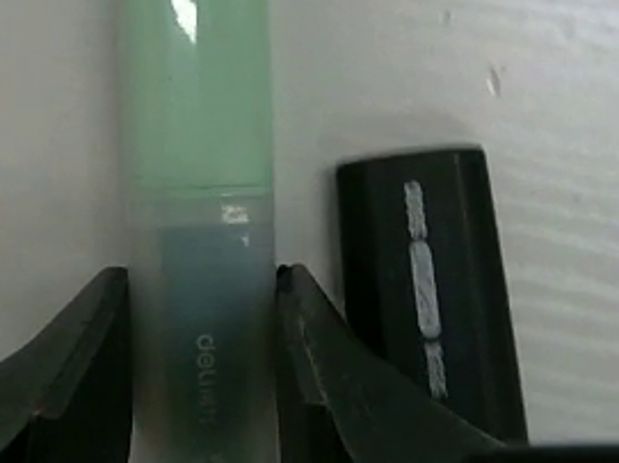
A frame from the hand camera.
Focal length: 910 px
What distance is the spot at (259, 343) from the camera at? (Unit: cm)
Approx. 14.0 cm
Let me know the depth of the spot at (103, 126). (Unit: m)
Approx. 0.155 m
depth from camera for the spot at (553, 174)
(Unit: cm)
Approx. 15.1 cm
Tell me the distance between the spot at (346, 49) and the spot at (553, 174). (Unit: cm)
Approx. 4.0 cm
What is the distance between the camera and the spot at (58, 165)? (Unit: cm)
Approx. 15.6 cm
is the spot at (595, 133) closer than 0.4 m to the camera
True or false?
True
